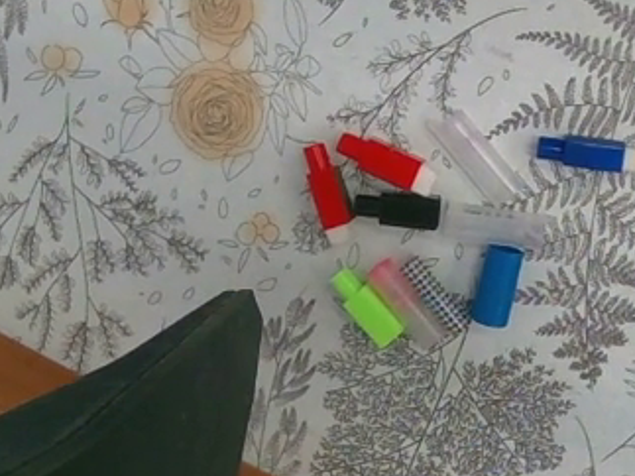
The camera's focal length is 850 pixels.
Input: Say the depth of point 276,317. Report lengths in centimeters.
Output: 36.4 centimeters
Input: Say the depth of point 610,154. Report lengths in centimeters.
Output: 30.5 centimeters
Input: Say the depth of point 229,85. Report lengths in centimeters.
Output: 35.1 centimeters
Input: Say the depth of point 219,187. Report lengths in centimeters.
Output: 36.0 centimeters
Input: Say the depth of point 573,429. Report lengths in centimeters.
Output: 34.1 centimeters
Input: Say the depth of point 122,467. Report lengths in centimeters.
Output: 9.6 centimeters
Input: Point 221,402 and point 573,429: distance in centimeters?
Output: 24.8 centimeters
